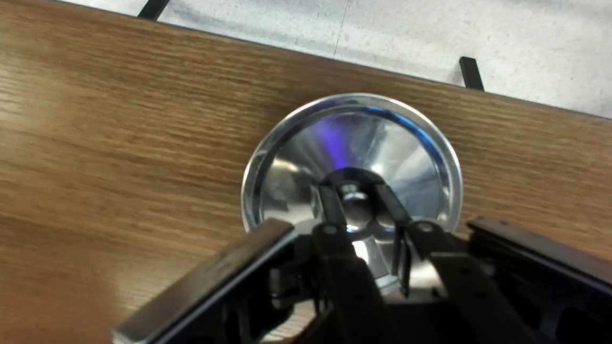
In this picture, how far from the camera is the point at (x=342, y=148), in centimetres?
17.2 centimetres
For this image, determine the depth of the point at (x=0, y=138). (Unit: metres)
0.181 metres
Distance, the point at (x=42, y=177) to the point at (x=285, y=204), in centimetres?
12.0 centimetres
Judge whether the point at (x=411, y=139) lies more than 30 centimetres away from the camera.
no
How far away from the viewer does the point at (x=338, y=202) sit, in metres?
0.154 metres
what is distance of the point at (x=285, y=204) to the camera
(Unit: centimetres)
18.1 centimetres
